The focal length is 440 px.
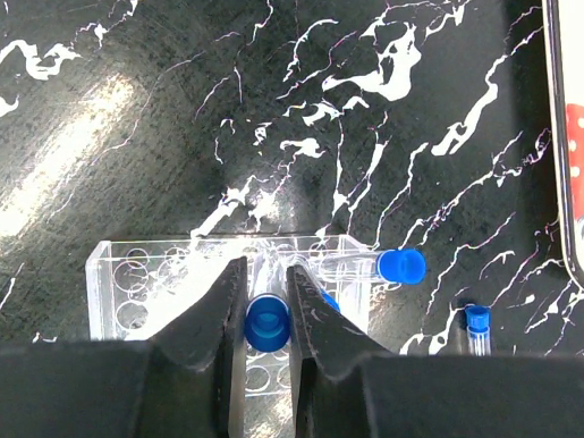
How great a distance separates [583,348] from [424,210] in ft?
0.543

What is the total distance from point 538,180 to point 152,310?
0.237 metres

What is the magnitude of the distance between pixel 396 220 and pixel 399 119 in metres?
0.056

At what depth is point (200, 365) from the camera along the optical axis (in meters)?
0.065

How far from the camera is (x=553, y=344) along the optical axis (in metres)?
0.303

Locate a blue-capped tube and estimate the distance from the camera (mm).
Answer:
(268, 323), 117 mm

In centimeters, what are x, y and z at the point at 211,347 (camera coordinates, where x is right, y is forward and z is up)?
(-1.4, 7.8, -2.3)

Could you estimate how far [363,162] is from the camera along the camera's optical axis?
0.795ft

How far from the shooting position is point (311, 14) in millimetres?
219

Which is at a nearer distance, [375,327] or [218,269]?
[218,269]

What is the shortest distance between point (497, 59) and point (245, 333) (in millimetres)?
218

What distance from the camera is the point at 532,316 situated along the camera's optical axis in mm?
293

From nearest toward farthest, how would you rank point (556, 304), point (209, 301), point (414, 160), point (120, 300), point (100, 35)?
1. point (209, 301)
2. point (100, 35)
3. point (120, 300)
4. point (414, 160)
5. point (556, 304)

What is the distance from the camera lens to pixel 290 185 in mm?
236

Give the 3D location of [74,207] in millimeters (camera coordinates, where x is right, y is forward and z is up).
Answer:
(-107, 212, 6)

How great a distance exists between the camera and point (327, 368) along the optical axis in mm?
67

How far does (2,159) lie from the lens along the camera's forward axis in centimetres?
20.0

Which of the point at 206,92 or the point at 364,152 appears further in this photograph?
the point at 364,152

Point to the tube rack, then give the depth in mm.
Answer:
[134, 280], 224 mm
